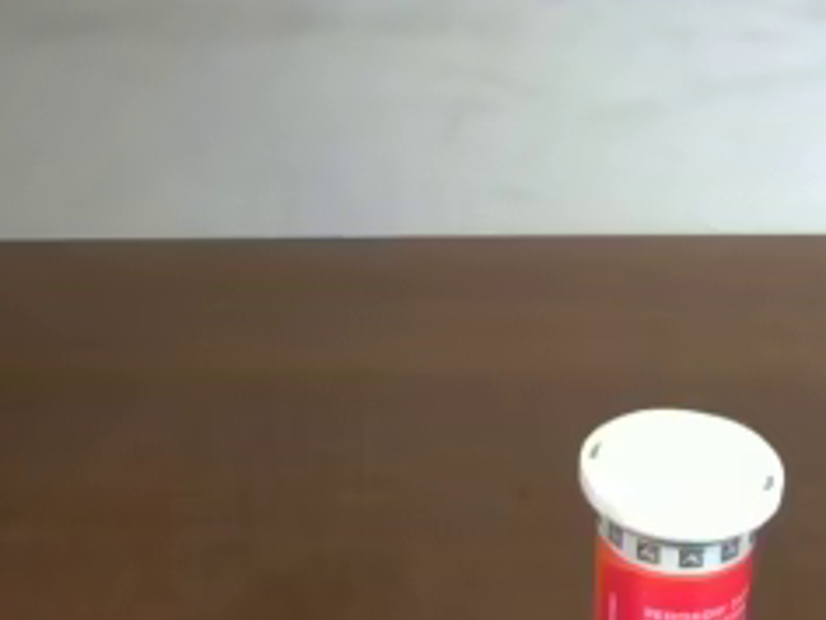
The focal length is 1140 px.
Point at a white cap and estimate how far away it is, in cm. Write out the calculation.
Pixel: (677, 471)
Edge pixels: (582, 476), (782, 476)
Apparent size = 782 - 582 = 200 px
Physical size ≈ 3.2 cm
Depth = focal length · physical size / apparent size = 1140 · 3.2 / 200 = 18.2 cm
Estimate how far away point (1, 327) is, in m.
0.58
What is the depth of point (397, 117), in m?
0.60
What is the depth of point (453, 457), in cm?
44.9
